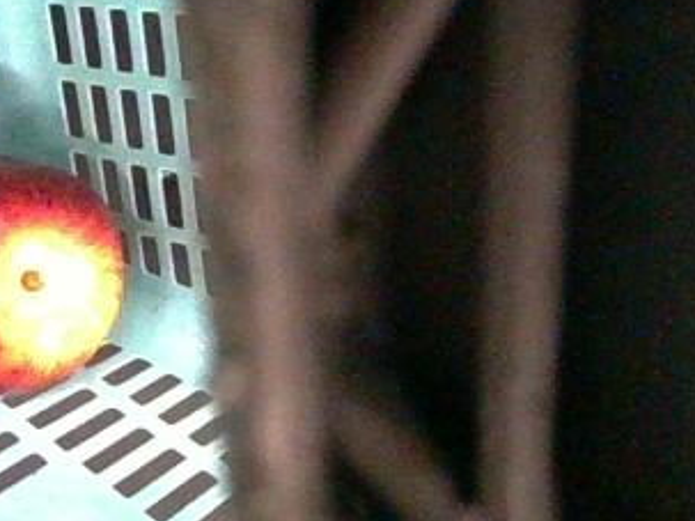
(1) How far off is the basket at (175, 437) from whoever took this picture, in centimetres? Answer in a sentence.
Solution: From where the picture was taken, the basket at (175, 437) is about 28.2cm away.
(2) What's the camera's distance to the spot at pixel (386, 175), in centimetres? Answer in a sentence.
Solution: The camera is separated from the spot at pixel (386, 175) by 7.2cm.
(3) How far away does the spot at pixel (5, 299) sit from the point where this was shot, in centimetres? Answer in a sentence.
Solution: The estimated depth of the spot at pixel (5, 299) from the camera is 25.9cm.
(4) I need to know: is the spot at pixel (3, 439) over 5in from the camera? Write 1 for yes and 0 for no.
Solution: 1
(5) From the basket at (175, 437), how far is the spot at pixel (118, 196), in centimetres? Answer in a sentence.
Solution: The basket at (175, 437) and the spot at pixel (118, 196) sit about 8.1cm from each other.
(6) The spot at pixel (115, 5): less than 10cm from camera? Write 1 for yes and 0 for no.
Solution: 0
